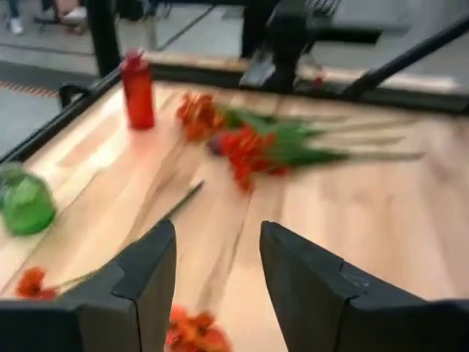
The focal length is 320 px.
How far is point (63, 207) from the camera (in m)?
0.42
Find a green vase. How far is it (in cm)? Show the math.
Position in the image: (21, 196)
Endpoints: (4, 164), (39, 230)
Size in pixels = √((39 - 4)² + (230 - 164)²) = 75 px
Real size ≈ 8.9 cm
Distance from the camera = focal length · real size / size in pixels = 320 · 8.9 / 75 = 38.0 cm
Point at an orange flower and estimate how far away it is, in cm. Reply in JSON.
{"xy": [29, 289], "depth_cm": 28.2}
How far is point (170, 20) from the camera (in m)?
4.02
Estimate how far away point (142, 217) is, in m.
0.41
